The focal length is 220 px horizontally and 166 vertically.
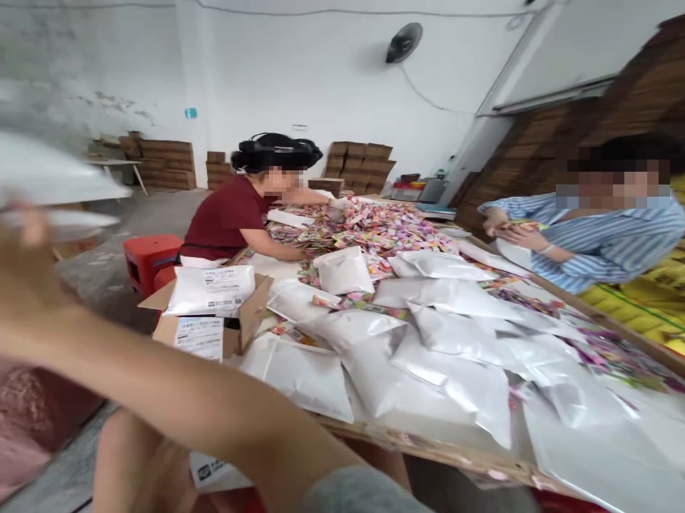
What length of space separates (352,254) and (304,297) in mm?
239

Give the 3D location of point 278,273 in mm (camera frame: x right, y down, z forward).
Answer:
(-229, 83, 771)

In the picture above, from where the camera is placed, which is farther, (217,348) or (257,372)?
(257,372)

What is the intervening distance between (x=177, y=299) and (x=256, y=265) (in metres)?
0.437

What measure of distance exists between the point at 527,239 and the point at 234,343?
1.141 m

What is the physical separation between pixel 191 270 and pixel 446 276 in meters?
0.623

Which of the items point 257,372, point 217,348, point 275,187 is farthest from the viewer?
point 275,187

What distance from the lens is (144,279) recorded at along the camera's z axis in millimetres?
1007

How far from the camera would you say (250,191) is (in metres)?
0.685

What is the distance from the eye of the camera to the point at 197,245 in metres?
0.767

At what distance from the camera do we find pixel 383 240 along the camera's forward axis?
100.3 centimetres

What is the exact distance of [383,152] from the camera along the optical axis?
440.7 cm

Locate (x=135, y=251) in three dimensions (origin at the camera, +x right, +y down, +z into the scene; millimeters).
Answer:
(-1143, -33, 976)

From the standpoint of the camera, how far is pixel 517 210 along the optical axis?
1.353 meters

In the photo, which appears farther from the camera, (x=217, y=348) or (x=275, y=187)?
(x=275, y=187)

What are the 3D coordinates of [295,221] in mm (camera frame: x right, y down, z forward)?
(-292, -289, 1350)

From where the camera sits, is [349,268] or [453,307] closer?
[453,307]

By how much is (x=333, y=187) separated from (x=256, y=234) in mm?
1587

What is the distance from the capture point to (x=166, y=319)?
356mm

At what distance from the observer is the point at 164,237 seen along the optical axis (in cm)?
104.9

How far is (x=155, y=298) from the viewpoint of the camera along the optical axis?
39.2 centimetres

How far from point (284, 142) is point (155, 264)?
103.1 centimetres

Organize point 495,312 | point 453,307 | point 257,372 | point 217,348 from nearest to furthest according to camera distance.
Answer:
1. point 217,348
2. point 257,372
3. point 453,307
4. point 495,312
